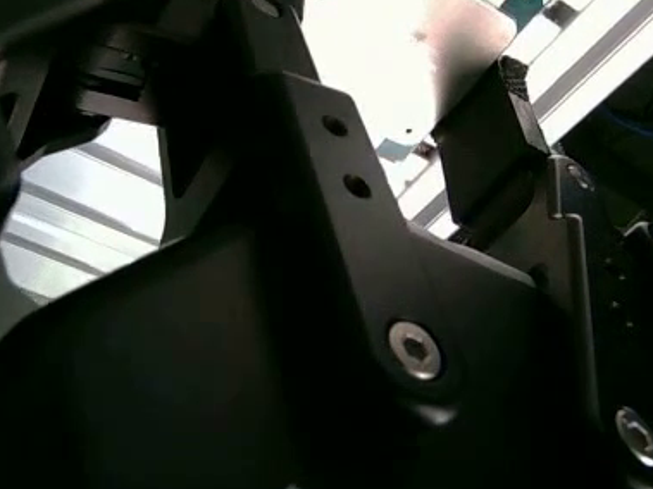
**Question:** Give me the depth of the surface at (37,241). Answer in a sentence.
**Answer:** Relative to the camera, the surface at (37,241) sits at a depth of 13.2 in.

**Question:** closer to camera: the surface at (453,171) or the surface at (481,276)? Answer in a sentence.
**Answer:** Between the surface at (453,171) and the surface at (481,276), the one more in the foreground is the surface at (481,276).

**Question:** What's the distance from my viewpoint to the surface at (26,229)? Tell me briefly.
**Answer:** The depth at the surface at (26,229) is 12.9 in.

